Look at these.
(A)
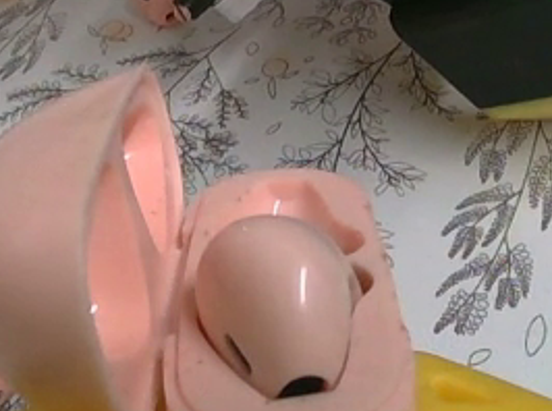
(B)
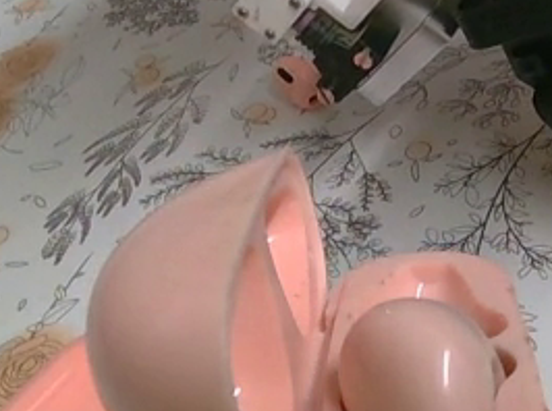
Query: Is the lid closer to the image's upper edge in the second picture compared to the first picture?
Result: no
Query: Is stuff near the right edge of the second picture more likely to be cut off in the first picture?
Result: no
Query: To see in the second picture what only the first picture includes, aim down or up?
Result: down
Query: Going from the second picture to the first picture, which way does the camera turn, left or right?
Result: right
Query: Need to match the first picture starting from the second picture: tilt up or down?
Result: down
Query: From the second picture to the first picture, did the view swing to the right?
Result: yes
